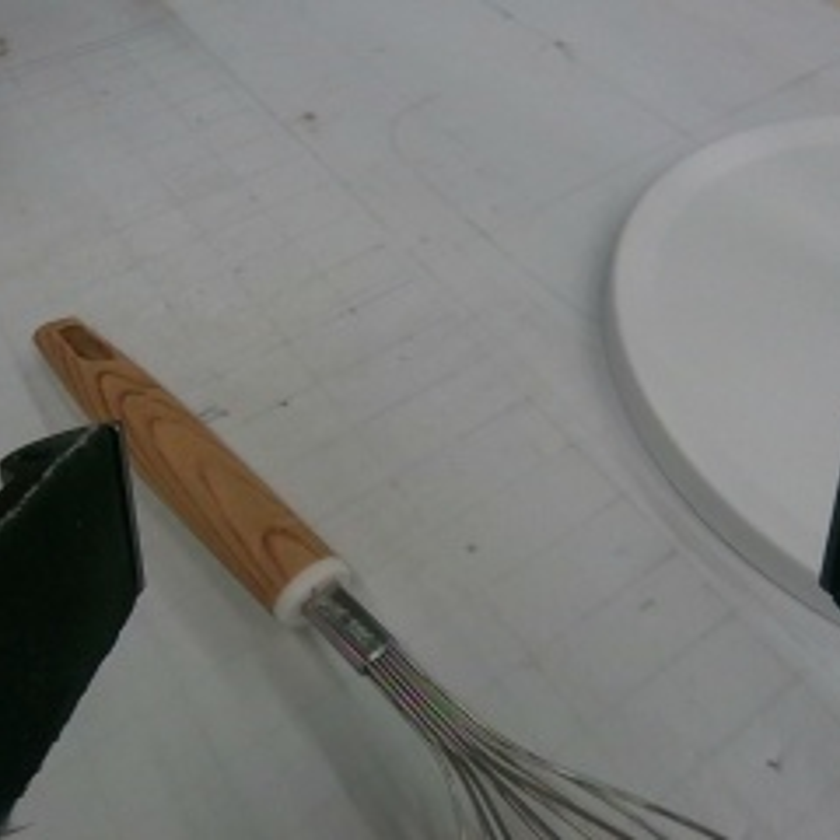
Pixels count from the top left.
If the whisk at <519, 796> is struck on the side facing away from the wooden handle at <267, 547>, which way does it get knocked from the camera's view, left or right? left
Which side of the whisk at <519, 796>, right or left as the camera sees it, would you poke so that it slides closer to the wooden handle at <267, 547>? right
